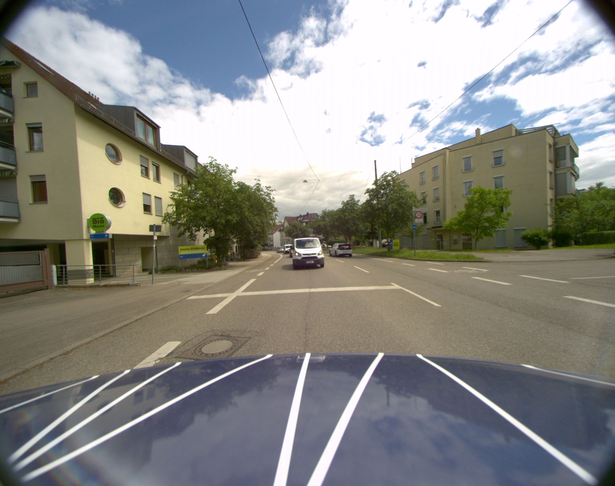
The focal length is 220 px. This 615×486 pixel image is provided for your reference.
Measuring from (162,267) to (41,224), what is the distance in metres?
7.53

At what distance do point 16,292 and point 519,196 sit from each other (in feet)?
123

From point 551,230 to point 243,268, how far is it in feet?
93.5

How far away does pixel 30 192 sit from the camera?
11.5 meters

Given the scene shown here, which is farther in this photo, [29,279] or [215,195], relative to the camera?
[215,195]

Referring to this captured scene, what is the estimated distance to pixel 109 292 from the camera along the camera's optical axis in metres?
9.37

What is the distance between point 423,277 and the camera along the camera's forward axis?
31.3 ft

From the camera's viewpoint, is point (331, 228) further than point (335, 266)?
Yes

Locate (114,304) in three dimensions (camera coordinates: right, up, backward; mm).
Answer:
(-6528, -1988, -7247)

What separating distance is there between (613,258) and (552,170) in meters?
19.6

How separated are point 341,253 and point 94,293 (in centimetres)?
1747

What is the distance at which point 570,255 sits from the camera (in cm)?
1299

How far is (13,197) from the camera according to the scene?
456 inches

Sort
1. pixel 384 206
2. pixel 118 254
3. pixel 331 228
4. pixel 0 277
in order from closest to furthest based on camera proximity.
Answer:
pixel 0 277 → pixel 118 254 → pixel 384 206 → pixel 331 228

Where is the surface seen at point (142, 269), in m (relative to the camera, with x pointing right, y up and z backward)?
(-13.89, -1.99, -18.07)

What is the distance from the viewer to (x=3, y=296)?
838 cm

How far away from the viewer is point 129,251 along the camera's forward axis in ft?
52.3

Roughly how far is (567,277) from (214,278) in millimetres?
16207

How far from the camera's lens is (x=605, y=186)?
3339cm

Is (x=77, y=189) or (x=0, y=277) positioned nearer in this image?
(x=0, y=277)

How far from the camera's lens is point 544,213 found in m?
22.1

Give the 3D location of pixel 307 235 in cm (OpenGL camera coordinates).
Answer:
(-51, 286, -6611)

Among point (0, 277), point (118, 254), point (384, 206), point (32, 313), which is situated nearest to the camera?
point (32, 313)
